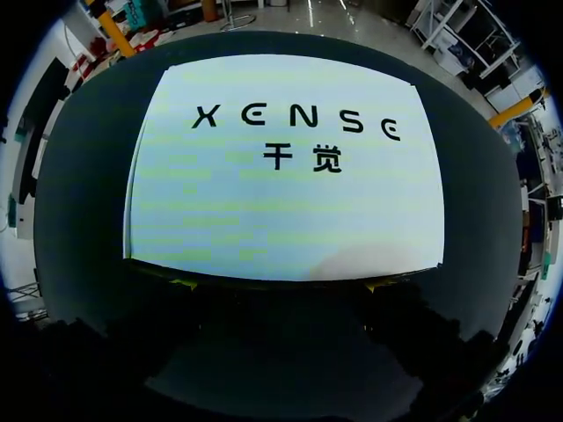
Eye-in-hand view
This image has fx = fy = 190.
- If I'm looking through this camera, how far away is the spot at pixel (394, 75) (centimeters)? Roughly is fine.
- The spot at pixel (394, 75) sits about 15cm away.
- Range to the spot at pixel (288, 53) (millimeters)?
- It's 143mm away.
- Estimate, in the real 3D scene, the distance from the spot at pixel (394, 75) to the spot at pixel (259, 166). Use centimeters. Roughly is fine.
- Approximately 20cm.
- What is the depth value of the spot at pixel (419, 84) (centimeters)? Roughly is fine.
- That's 15cm.
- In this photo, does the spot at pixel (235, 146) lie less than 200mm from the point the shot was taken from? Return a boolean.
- True
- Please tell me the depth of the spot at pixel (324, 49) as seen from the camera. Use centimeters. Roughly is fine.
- About 15cm from the camera.
